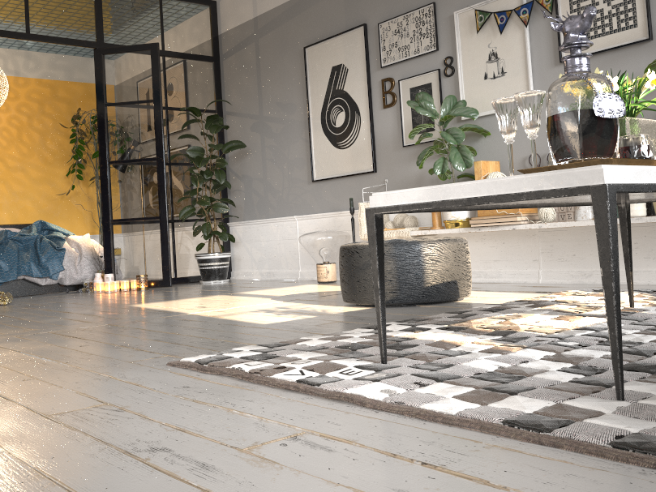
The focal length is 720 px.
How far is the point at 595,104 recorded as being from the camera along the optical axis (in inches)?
64.8

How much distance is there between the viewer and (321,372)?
6.48 ft

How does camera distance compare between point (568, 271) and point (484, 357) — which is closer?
point (484, 357)

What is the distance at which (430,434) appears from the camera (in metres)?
1.41

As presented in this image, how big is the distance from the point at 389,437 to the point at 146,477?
455 mm

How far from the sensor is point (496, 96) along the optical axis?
4.91m

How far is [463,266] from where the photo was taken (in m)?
3.85

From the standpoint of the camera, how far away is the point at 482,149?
506cm

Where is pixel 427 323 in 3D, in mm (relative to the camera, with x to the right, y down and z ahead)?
(398, 306, 2908)

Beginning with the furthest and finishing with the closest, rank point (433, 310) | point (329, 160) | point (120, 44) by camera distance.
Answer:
point (120, 44) → point (329, 160) → point (433, 310)

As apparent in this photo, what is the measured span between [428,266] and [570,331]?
1.28 meters

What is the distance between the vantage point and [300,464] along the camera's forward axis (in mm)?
1278

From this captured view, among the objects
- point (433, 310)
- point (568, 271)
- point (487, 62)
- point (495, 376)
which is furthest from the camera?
point (487, 62)

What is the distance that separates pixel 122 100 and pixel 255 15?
1.57m

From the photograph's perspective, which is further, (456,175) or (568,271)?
(456,175)

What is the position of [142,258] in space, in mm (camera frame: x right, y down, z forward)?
(-1743, 114, 6690)

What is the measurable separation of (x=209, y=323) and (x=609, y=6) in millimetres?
2986

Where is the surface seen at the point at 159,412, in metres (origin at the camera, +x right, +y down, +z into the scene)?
(-0.40, 0.40, 1.71)

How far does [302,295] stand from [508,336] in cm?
257

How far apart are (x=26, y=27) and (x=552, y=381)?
601 centimetres

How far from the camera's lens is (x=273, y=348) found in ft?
8.16

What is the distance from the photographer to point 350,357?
2195mm
